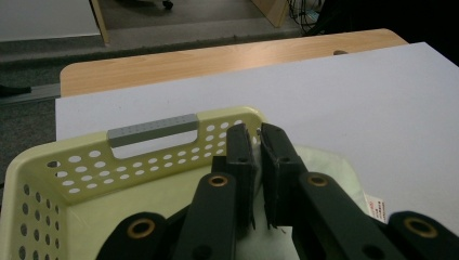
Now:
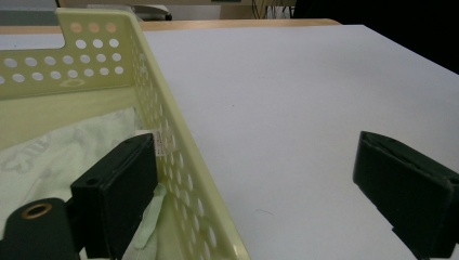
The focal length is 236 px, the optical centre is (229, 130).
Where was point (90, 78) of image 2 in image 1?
[207, 158]
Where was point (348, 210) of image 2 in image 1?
out of view
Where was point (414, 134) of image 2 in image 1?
out of view
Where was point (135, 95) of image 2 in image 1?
hidden
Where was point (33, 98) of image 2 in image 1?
[161, 180]
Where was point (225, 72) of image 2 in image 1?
[313, 129]
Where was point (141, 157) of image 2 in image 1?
on the gripper
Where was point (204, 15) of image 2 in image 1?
out of view
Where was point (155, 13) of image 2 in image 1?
out of view
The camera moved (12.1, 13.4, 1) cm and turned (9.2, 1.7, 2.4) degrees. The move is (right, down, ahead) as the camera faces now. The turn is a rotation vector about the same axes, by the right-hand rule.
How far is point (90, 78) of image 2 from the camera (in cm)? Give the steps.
Match in image 1: (207, 158)
Lens distortion: small
Corrected for the turn = (207, 158) rotated by (-9.2, -1.7, -2.4) degrees = (201, 199)
Shift in y = 199 - 78 = 121 px
Pixels from centre = 199 - 130 = 69 px
Depth = (focal length × move down - pixels from centre × move ahead) / shift = (236 × 13.4 - 69 × 1) / 121 = (3162.4 - 69) / 121 = 3093.4 / 121 = 25.6 cm
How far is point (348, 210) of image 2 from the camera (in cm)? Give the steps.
Match in image 1: out of view, so can't triangulate
Estimated depth ≈ 20.4 cm
